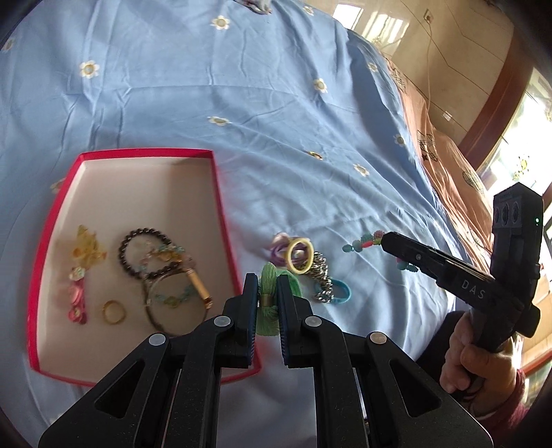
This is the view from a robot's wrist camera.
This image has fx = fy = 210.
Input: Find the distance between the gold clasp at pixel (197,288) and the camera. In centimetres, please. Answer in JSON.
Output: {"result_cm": 16.7}
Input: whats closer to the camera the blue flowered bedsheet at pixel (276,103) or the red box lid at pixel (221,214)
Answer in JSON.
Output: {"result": "red box lid"}
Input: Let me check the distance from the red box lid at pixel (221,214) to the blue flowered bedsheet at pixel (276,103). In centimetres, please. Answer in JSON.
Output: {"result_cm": 37.6}
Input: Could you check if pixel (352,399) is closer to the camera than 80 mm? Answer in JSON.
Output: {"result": true}
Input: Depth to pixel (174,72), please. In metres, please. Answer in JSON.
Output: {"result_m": 0.344}
